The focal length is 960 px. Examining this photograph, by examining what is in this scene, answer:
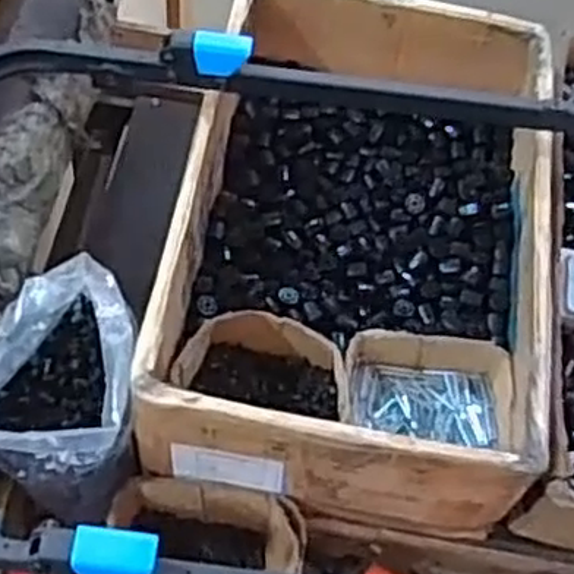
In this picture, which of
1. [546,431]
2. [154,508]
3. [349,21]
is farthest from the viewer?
[349,21]

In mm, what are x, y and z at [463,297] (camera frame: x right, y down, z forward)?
(183, 11, 1004)

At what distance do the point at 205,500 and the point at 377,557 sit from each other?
0.585 feet

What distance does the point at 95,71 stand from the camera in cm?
92.0

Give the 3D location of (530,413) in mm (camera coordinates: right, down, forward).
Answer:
(203, 105, 812)

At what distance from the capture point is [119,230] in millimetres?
1137

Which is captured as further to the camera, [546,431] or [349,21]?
[349,21]

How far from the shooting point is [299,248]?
1.04 m

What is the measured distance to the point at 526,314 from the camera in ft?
2.90

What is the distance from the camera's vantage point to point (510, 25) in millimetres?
1062

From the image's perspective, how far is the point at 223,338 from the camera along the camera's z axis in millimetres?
995

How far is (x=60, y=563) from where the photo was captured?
637mm

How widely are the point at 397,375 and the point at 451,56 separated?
1.232 feet

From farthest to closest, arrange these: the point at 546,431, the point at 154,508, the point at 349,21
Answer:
1. the point at 349,21
2. the point at 154,508
3. the point at 546,431

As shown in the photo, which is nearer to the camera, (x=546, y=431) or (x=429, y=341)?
(x=546, y=431)

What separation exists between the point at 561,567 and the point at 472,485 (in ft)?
0.53

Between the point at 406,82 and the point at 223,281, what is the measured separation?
12.80 inches

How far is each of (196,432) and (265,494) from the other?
0.13 m

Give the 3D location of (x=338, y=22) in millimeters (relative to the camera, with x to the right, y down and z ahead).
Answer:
(59, -300, 1079)

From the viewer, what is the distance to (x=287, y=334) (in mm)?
962

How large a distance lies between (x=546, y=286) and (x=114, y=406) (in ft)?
1.30

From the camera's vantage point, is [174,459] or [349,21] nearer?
[174,459]

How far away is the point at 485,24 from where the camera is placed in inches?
41.86
